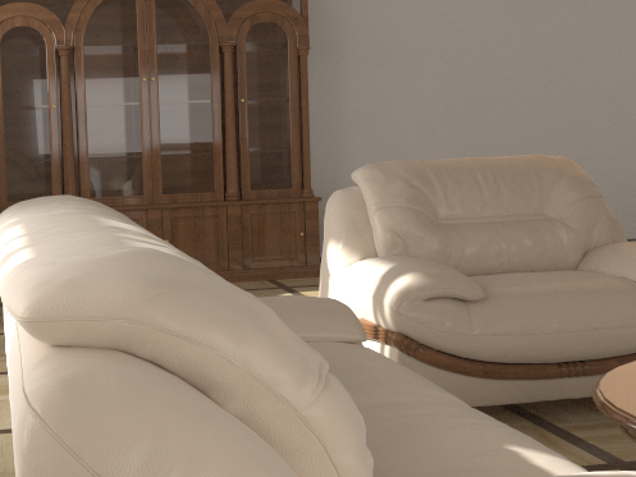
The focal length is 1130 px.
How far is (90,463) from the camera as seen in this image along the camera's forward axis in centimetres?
128

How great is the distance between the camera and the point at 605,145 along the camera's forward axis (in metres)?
9.04

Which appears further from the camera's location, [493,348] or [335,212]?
[335,212]

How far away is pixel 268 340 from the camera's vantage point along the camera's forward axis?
4.76 ft

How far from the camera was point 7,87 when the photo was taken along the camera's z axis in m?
7.18

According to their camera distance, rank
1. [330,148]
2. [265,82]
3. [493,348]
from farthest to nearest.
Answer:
[330,148] > [265,82] > [493,348]

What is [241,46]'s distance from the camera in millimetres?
7581

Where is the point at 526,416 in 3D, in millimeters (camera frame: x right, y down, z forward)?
(734, 629, 4126)

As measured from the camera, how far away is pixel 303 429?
4.76 ft

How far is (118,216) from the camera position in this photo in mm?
2513

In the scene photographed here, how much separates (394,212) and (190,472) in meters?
3.13

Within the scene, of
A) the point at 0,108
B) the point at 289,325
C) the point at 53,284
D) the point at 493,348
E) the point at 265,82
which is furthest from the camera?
the point at 265,82

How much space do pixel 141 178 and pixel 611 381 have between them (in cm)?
498

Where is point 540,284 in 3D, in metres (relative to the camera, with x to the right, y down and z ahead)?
(0.77, 0.16, 4.06)

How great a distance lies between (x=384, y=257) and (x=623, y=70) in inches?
214

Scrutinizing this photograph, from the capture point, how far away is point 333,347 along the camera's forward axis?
299 centimetres

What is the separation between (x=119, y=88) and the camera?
7.38 m

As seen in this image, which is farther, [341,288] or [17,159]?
[17,159]

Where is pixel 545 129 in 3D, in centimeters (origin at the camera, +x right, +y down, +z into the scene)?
(174, -84, 888)

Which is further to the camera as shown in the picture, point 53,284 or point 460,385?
point 460,385

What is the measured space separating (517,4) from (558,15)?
35 centimetres

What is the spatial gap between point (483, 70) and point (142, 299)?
24.8 ft

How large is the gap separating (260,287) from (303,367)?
595 centimetres
